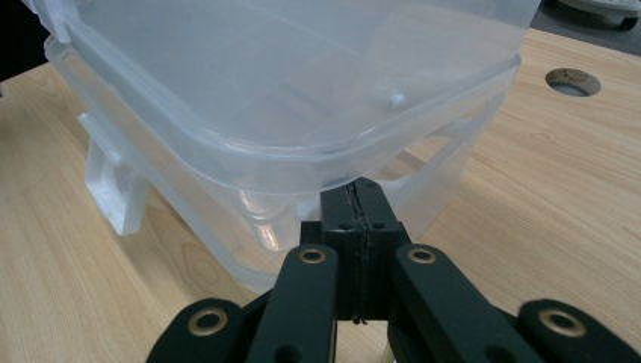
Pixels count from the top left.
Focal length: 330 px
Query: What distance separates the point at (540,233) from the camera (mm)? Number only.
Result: 238
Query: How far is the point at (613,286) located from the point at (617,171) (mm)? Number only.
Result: 108
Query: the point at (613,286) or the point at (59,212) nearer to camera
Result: point at (613,286)
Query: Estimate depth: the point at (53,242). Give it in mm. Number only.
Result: 266
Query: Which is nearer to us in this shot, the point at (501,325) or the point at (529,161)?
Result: point at (501,325)
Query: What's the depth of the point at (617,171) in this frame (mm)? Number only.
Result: 267
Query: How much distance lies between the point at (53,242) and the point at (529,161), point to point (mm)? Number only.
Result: 404
